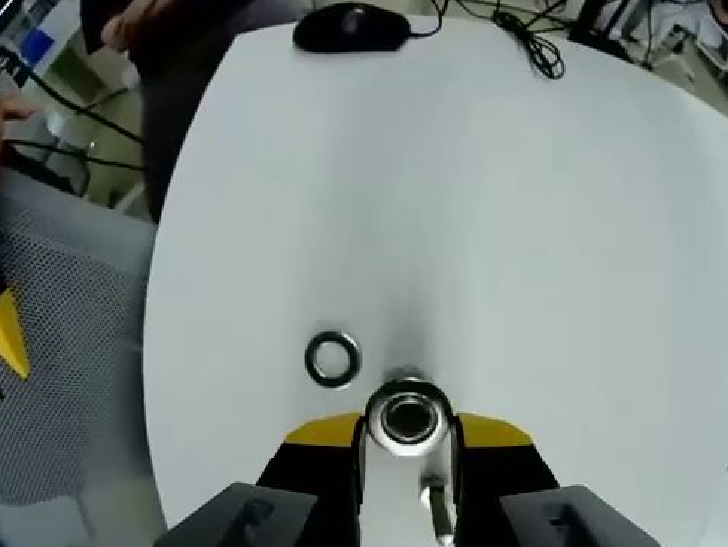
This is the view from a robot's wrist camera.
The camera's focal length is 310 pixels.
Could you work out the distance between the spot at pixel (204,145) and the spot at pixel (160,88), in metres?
approx. 0.575 m
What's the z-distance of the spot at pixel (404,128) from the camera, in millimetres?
approx. 219 mm
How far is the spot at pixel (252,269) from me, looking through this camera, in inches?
approx. 8.3 in
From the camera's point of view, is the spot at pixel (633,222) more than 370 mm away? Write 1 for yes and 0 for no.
0
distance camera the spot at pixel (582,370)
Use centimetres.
approx. 17.0 cm
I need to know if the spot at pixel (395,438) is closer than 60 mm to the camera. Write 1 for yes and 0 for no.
0
